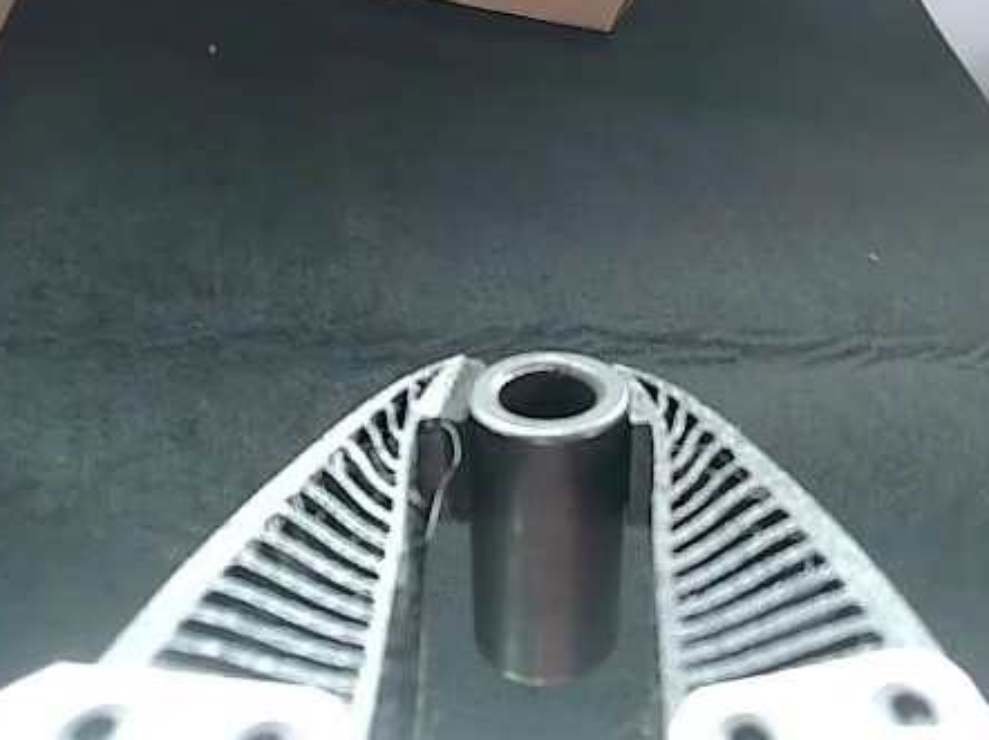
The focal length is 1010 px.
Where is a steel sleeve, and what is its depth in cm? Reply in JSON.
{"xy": [542, 530], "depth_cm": 12.0}
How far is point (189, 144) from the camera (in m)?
0.358
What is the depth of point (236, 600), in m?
0.091
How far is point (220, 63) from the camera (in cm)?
39.0
